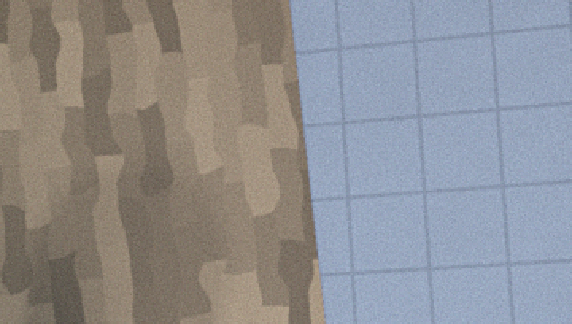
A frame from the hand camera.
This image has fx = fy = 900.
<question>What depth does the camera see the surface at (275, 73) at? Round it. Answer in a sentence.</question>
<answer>The estimated depth of the surface at (275, 73) from the camera is 35 cm.</answer>
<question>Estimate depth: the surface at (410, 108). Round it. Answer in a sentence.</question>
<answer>The surface at (410, 108) appears at a camera distance of 34 cm.</answer>
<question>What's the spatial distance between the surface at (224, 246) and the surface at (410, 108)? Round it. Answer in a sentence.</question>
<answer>A straight line from the surface at (224, 246) to the surface at (410, 108) would be 9 cm long.</answer>
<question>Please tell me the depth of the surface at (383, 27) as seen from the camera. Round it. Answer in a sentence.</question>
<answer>Looking through the camera, the surface at (383, 27) is about 35 cm away.</answer>
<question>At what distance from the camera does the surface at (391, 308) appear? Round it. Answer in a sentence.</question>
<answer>The surface at (391, 308) lies at roughly 33 cm from the camera.</answer>
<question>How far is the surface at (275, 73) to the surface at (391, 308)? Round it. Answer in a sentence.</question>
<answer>The distance from the surface at (275, 73) to the surface at (391, 308) is 10 cm.</answer>
